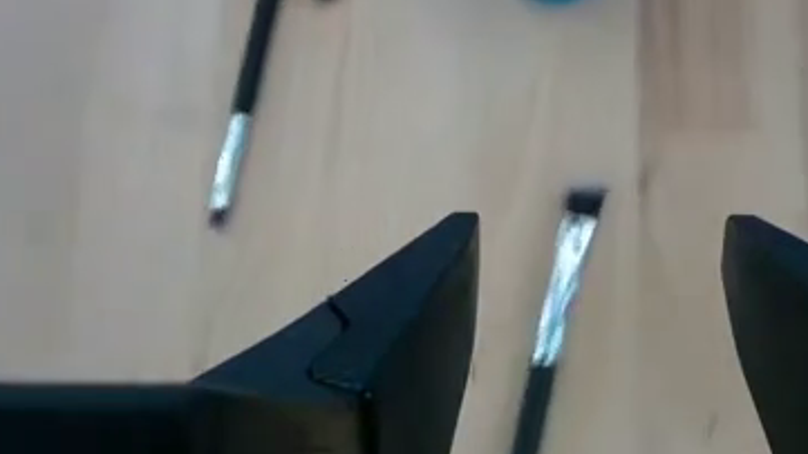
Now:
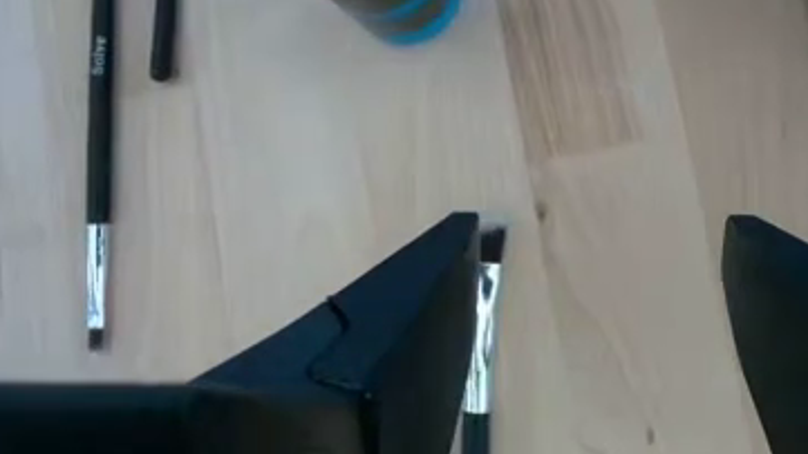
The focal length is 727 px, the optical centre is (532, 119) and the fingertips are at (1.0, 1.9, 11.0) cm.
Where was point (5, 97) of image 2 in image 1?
out of view
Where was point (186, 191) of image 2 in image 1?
[322, 100]
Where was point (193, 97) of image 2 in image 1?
[346, 17]
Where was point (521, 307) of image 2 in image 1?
[607, 269]
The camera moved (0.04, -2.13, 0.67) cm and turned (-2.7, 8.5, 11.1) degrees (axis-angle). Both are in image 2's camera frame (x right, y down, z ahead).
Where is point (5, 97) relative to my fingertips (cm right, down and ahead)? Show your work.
In image 1: out of view, so can't triangulate
Estimated depth ≈ 21.9 cm
Right of the camera ≈ -16.1 cm
Down from the camera ≈ -0.7 cm
Offset = (right, down, depth) − fingertips = (-16.1, -0.7, 21.9) − (1.0, 1.9, 11.0) = (-17.1, -2.6, 10.9) cm
Would the fingertips close on that exact spot? no
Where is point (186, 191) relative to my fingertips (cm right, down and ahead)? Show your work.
In image 1: (322, 100)
Lens distortion: small
With the camera's turn undone = (322, 100) rotated by (2.7, -8.5, -11.1) degrees = (196, 118)
Parallax in y = 118 − 191 = -73 px
Pixels from centre = 118 − 119 = -1 px
Depth = (focal length × move down − pixels from centre × move ahead) ÷ parallax = (727 × (-2.13) − (-1) × 0.67) ÷ (-73) = (-1548.51 − (-0.67)) ÷ (-73) = -1547.84 ÷ (-73) = 21.2 cm
Right of the camera = (x − centre x) × depth ÷ focal length = (186 − 532) × 21.2 ÷ 727 = -10.1 cm
Down from the camera = (y − centre y) × depth ÷ focal length = (191 − 119) × 21.2 ÷ 727 = 2.1 cm
Offset = (right, down, depth) − fingertips = (-10.1, 2.1, 21.2) − (1.0, 1.9, 11.0) = (-11.1, 0.2, 10.2) cm
Would the fingertips close on that exact spot? no
